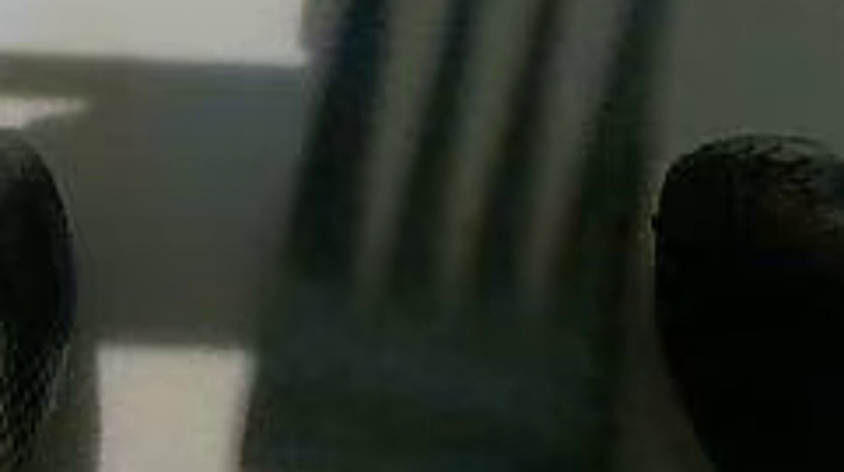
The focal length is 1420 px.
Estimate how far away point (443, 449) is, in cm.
10.1
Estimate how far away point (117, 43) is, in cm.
11.9
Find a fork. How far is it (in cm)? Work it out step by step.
Location: (422, 466)
Edge pixels: (263, 335), (606, 387)
Span in pixels = √((606 − 263)² + (387 − 335)²) = 347 px
Physical span ≈ 2.5 cm
Depth = focal length × physical span / span in pixels = 1420 × 2.5 / 347 = 10.2 cm
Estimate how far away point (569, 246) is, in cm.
11.0
